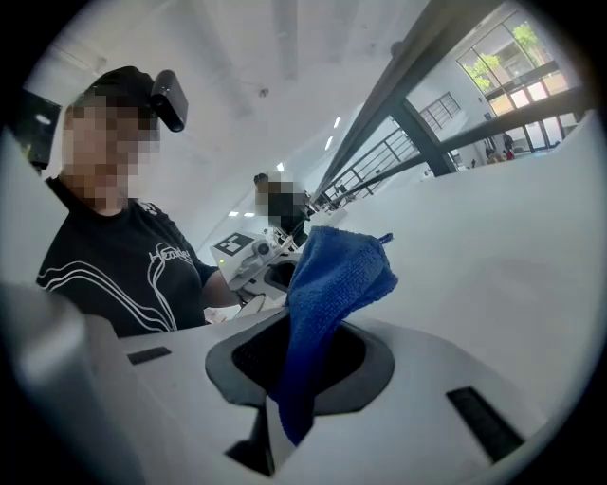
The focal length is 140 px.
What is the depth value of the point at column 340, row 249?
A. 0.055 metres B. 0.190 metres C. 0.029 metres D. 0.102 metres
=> D
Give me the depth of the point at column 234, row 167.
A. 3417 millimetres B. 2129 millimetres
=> A
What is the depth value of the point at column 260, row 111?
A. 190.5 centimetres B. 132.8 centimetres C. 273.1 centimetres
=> C
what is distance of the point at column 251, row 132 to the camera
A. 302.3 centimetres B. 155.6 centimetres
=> A
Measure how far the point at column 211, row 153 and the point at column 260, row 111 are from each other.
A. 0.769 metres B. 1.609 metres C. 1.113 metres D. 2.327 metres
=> B
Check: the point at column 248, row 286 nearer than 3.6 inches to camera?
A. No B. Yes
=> A
